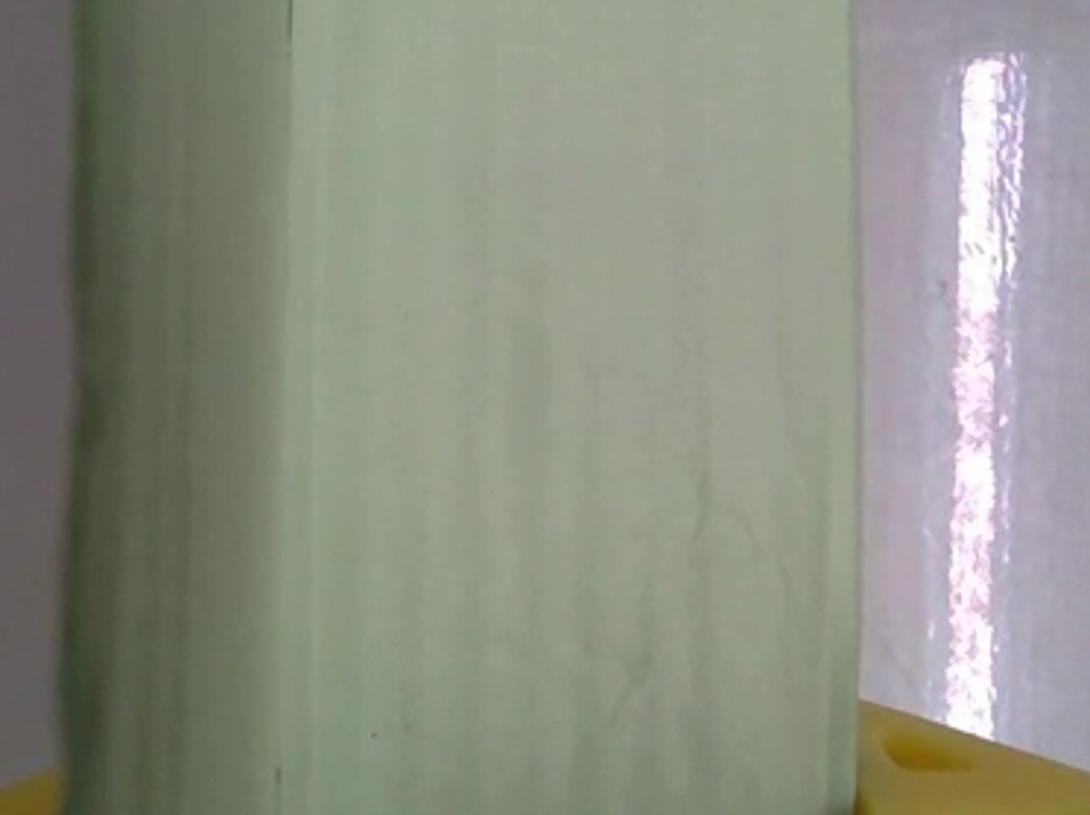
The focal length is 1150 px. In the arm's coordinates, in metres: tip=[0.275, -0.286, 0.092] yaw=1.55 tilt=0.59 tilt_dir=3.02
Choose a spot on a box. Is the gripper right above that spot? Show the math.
Box: pixel (469, 278)
Where the gripper would land: (549, 761)
Offset right in the picture: about -0.007 m
Offset up in the picture: about 0.034 m
Picture right, in the arm's axes = (cos(yaw), sin(yaw)) = (cos(1.55), sin(1.55)) = (0.021, 1.000)
Picture up, in the arm's axes = (-sin(yaw), cos(yaw)) = (-1.000, 0.021)
Move = offset right * picture right + offset up * picture up = -0.007 * (0.021, 1.000) + 0.034 * (-1.000, 0.021) = (-0.034, -0.006) m
New position = tip + move = (0.275, -0.286) + (-0.034, -0.006) = (0.241, -0.292) m
Distance to move = sqrt((-0.034)^2 + (-0.006)^2) = 0.035 m
Lined up (within 0.02 m)? 0.035 >= 0.02, so no
